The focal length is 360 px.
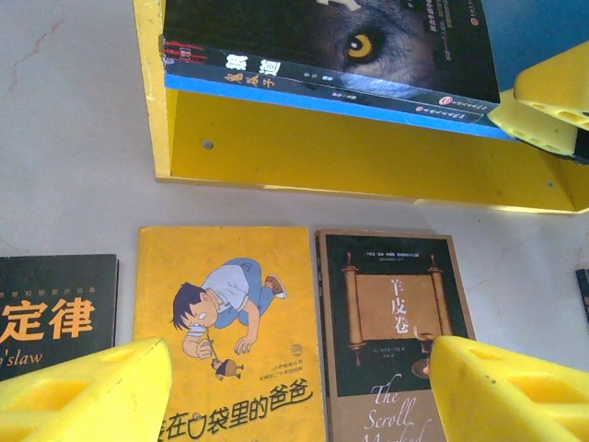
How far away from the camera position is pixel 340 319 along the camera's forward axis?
315 mm

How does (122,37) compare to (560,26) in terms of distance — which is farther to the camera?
(122,37)

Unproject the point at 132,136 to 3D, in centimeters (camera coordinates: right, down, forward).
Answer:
(-14.9, -7.7, 33.0)

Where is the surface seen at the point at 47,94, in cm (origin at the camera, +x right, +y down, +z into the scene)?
(-22.2, -11.3, 32.2)

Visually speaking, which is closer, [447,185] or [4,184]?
[4,184]

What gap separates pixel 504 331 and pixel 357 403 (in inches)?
7.36

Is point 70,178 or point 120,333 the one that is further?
point 70,178

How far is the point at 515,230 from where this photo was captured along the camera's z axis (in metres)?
0.425

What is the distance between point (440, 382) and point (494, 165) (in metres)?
0.423

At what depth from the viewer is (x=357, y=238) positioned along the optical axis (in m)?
0.347

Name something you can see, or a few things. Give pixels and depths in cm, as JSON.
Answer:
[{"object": "gold-title book", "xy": [55, 318], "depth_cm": 25.2}]

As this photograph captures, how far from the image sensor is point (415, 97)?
226mm

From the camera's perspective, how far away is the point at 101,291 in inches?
10.44

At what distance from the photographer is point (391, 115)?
0.244m

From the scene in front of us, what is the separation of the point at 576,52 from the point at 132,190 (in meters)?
0.315

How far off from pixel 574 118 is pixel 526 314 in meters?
0.277

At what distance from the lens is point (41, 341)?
9.64 inches

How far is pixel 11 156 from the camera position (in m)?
0.295
